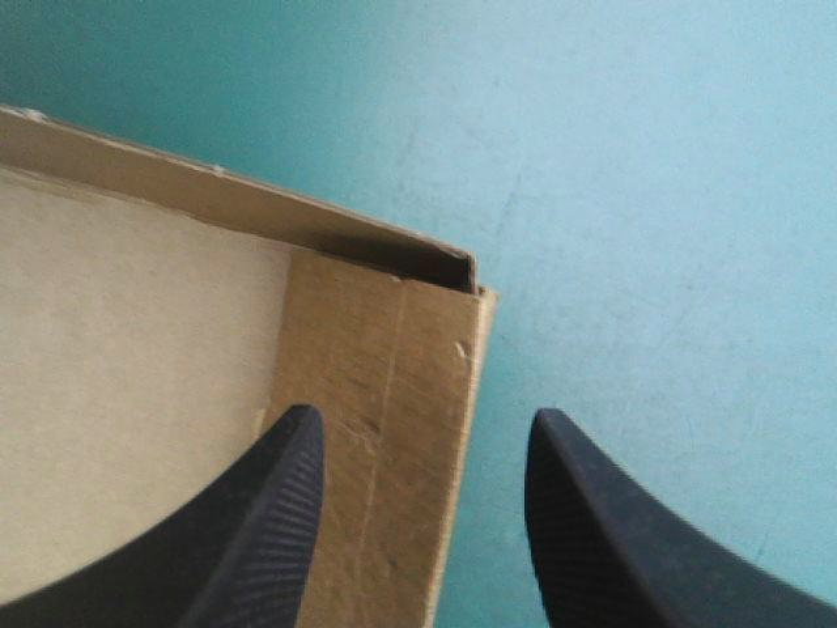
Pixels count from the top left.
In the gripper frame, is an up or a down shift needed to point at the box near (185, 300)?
down
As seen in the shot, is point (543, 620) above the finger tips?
no
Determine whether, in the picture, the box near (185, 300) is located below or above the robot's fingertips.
above
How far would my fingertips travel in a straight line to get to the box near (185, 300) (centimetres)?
17.2
